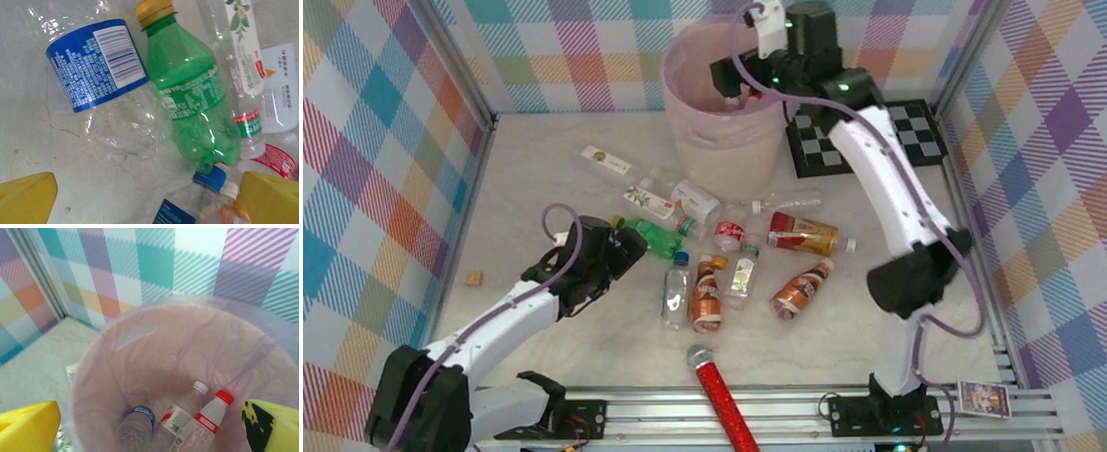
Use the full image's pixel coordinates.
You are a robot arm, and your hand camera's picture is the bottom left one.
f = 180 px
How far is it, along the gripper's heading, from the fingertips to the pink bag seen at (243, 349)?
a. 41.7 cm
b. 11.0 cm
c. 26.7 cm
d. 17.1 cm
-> d
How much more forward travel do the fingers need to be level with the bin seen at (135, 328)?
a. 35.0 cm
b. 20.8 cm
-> b
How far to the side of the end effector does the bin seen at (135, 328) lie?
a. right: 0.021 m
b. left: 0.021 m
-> b
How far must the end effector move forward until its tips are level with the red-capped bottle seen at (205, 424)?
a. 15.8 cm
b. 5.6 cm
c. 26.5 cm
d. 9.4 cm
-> a
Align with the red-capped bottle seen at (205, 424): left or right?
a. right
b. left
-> a
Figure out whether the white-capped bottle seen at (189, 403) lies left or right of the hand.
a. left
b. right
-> b
